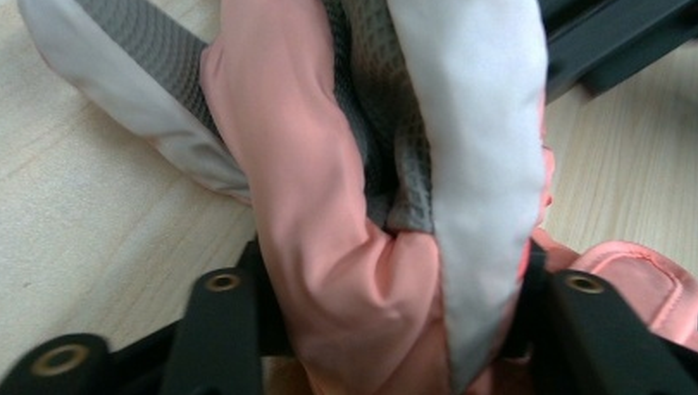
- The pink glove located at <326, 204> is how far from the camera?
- 68 mm
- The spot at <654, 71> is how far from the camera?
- 233 mm
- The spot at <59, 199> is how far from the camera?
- 89 mm
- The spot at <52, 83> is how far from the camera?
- 95 mm
